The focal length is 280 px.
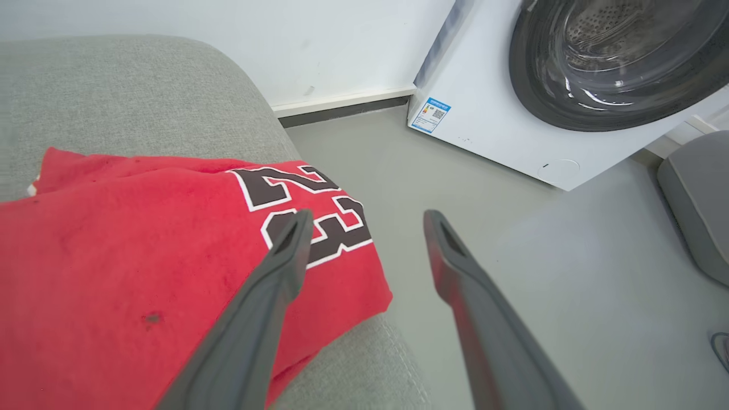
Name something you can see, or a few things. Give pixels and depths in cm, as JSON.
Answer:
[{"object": "garment", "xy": [130, 250], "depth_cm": 13.8}, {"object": "white washing machine", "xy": [513, 107], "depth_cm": 76.3}]

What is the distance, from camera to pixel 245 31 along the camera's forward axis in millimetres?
477

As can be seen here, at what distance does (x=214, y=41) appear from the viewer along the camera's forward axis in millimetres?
461

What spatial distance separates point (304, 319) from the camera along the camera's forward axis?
0.510 ft

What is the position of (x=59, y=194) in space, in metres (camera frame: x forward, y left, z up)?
(0.142, 0.163, 0.004)

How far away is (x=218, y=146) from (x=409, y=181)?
63.3 centimetres

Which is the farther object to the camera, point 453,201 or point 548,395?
point 453,201

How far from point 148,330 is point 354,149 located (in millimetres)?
687

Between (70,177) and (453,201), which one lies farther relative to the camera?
(453,201)

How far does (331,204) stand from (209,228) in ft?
0.254

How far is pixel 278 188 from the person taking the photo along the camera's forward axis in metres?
0.188

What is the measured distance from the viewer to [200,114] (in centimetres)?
24.3

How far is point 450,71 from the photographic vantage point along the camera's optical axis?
72.3cm

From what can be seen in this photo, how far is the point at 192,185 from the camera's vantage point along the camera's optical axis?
0.166 m

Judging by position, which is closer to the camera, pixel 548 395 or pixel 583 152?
pixel 548 395

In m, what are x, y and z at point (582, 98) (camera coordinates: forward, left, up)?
(0.670, -0.542, 0.255)

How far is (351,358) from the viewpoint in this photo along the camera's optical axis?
17.6 cm

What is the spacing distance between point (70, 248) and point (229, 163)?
10.0cm
